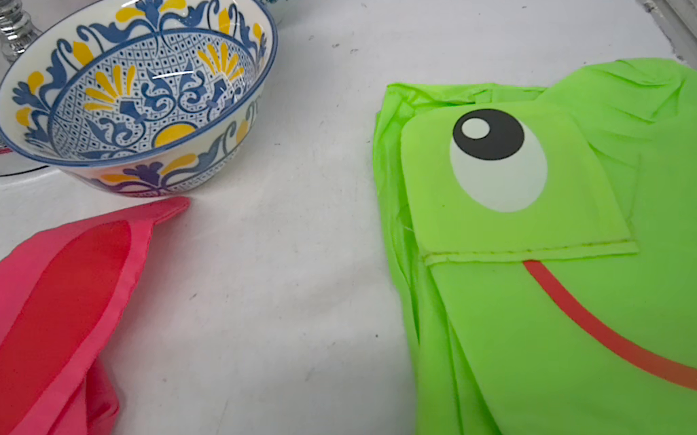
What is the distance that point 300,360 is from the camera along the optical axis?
6.72 inches

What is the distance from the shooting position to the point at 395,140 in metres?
0.212

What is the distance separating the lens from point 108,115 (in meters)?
0.229

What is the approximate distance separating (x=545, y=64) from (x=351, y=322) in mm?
185

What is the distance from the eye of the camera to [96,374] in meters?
0.158

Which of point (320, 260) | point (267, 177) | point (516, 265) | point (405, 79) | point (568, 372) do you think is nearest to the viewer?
point (568, 372)

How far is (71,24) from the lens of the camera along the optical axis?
215 mm

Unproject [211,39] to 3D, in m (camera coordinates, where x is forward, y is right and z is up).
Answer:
(0.231, -0.071, 0.086)

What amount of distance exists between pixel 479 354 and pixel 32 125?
19.7cm

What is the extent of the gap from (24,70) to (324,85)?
149 mm

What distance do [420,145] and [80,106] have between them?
0.167 m

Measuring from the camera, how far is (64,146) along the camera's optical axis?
0.200 meters

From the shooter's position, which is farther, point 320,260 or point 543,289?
point 320,260

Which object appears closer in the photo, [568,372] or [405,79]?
[568,372]

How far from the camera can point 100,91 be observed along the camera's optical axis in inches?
8.96

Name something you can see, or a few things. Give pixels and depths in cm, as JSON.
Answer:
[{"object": "yellow-and-blue patterned bowl", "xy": [136, 88], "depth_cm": 23.9}]

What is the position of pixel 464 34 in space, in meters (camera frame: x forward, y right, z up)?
(0.289, 0.071, 0.106)

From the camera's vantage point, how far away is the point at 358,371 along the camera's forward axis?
0.168 meters
